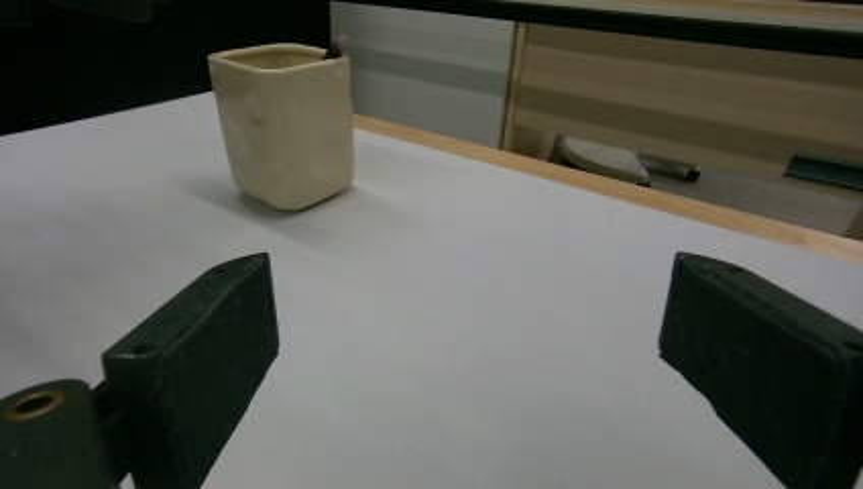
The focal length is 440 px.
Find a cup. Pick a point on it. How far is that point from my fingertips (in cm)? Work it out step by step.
Where the fingertips would meet: pixel (465, 269), depth ~ 11.2 cm
Cup: pixel (279, 86), depth ~ 28.8 cm
Ahead = object depth - fingertip depth = 28.8 - 11.2 = 17.6 cm
Right of the fingertips ~ -10.7 cm
Down from the fingertips ~ -10.9 cm
Straight-line distance = sqrt(ahead**2 + right**2 + down**2) = sqrt(17.6**2 + (-10.7)**2 + (-10.9)**2) = 23.3 cm
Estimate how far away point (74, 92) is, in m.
0.84
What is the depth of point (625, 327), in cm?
25.2
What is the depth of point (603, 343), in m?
0.24
